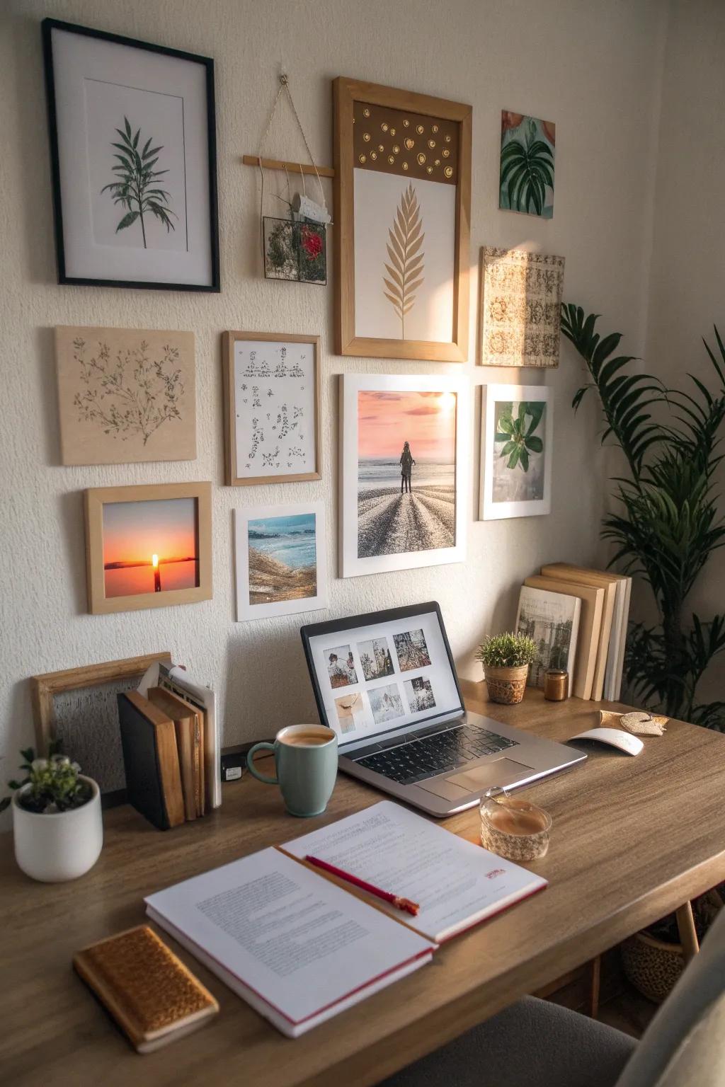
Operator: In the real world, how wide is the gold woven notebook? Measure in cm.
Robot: 8.3 cm
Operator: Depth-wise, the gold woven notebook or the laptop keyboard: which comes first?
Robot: the gold woven notebook
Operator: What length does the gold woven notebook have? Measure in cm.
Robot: 12.4 cm
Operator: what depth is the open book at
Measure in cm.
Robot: 117.9 cm
